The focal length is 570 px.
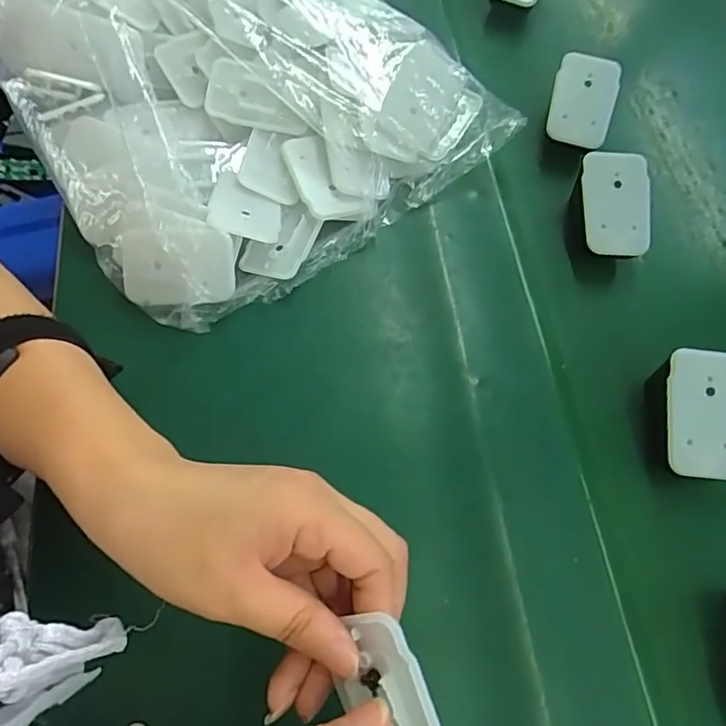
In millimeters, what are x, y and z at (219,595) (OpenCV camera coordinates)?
(-50, 80, 196)

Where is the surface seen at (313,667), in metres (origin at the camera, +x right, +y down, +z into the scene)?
(-0.019, 0.120, 0.223)

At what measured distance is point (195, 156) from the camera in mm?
379

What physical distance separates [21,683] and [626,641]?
26.3 centimetres

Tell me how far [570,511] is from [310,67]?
311 millimetres

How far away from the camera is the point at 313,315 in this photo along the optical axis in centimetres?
35.2

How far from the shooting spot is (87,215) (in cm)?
35.1

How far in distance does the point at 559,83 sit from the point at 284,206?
0.688 feet

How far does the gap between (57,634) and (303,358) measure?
7.60 inches

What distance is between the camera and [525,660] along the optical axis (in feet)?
0.902

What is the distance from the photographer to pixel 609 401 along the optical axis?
13.28 inches

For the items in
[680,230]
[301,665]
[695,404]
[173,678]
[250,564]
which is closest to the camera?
[250,564]

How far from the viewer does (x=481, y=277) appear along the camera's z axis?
1.193ft

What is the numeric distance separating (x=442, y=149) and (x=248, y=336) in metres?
0.182

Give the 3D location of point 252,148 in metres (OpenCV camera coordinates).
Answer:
(-0.074, -0.144, 0.381)

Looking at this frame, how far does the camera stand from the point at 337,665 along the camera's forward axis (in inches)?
8.15

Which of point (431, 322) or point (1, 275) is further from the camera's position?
point (431, 322)

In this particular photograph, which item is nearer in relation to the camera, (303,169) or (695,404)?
(695,404)

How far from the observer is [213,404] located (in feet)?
1.132

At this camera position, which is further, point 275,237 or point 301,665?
point 275,237

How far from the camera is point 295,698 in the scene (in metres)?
0.218

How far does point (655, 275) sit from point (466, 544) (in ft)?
0.706

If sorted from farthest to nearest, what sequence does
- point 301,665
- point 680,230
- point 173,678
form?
point 680,230 > point 173,678 > point 301,665
